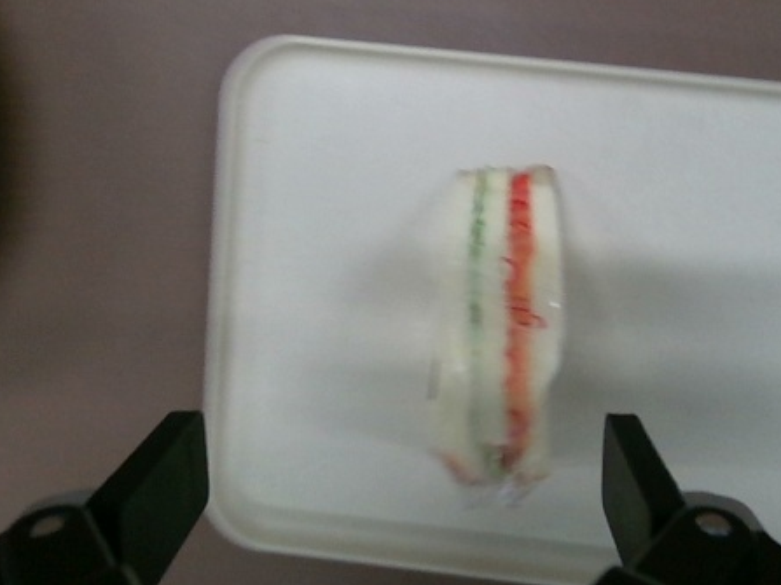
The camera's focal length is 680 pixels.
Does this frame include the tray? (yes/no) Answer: yes
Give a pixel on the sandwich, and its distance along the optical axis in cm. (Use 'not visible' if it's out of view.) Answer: (500, 334), 28.6 centimetres
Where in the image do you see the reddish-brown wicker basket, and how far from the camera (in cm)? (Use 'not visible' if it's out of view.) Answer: not visible
